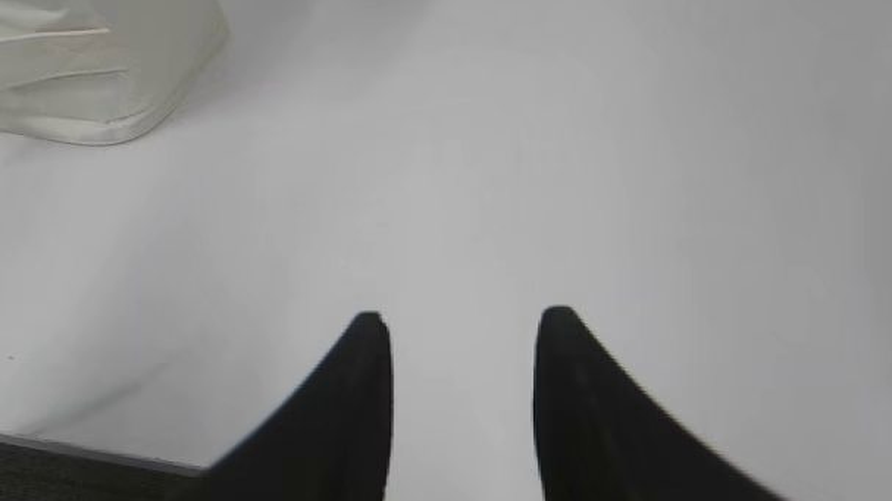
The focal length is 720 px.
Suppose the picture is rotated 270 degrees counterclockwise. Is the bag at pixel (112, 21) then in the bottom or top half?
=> top
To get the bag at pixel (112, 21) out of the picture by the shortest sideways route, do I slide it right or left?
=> left
